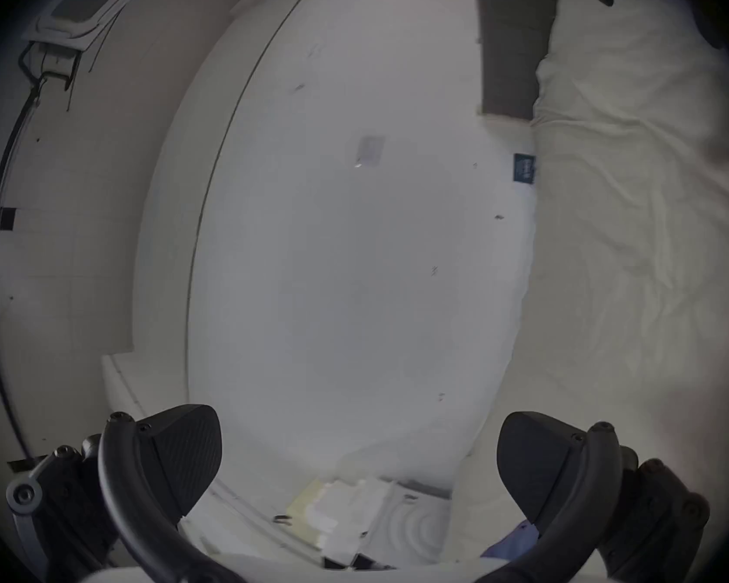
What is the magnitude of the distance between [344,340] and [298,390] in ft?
1.76

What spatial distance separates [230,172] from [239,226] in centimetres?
63.2

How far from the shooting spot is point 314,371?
5.011 feet

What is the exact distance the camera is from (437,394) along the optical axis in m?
1.22

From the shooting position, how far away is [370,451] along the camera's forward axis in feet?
4.50

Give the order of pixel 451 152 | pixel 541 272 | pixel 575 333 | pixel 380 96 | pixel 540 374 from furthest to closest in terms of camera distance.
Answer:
pixel 380 96
pixel 451 152
pixel 541 272
pixel 540 374
pixel 575 333

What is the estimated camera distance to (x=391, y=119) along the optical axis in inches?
52.30

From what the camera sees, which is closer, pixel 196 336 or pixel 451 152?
pixel 451 152

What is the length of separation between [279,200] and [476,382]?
173.4 cm

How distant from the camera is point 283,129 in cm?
168.6

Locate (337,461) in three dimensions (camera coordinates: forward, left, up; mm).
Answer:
(1467, 191, -1196)

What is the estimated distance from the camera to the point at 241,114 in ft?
6.42

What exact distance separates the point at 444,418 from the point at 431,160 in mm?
1447

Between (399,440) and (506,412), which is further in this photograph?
(399,440)

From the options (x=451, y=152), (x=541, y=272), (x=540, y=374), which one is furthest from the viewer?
(x=451, y=152)

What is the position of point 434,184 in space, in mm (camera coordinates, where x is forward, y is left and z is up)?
(1237, -381, 589)

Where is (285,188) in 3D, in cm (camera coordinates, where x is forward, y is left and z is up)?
(164.5, 57.6, 75.5)

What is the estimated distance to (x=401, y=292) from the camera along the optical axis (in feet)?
4.31

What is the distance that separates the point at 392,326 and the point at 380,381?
13.19 inches

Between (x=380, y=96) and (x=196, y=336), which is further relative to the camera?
(x=196, y=336)

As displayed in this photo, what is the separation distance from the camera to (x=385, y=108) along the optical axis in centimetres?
134.0

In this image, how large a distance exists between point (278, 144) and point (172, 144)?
112.2 cm

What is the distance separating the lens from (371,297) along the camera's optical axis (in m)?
1.38
